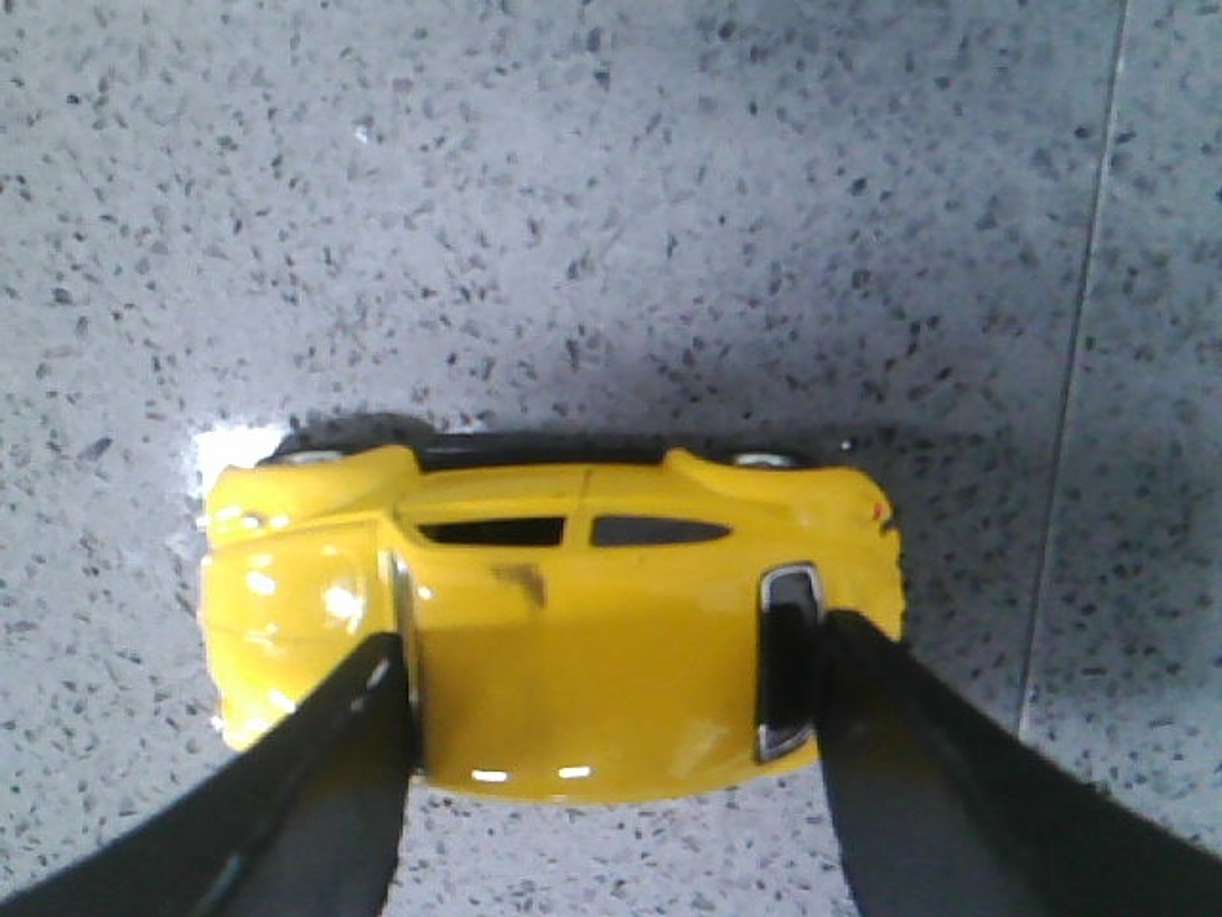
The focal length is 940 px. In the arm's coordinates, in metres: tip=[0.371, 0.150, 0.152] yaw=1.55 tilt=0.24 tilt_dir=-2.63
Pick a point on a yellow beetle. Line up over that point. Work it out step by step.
Yellow beetle: pixel (604, 621)
Where the gripper would land: (629, 694)
Gap right in the image ≈ -0.002 m
Gap up in the image ≈ 0.009 m
Image right, in the arm's axes = (cos(yaw), sin(yaw)) = (cos(1.55), sin(1.55)) = (0.021, 1.000)
Image up, in the arm's axes = (-sin(yaw), cos(yaw)) = (-1.000, 0.021)
Move = gap right · image right + gap up · image up = -0.002 · (0.021, 1.000) + 0.009 · (-1.000, 0.021) = (-0.009, -0.002) m
New position = tip + move = (0.371, 0.150) + (-0.009, -0.002) = (0.362, 0.148) m
Distance to move = √((-0.009)² + (-0.002)²) = 0.009 m
Lined up before the move (within 0.02 m)? 0.009 < 0.02, so yes
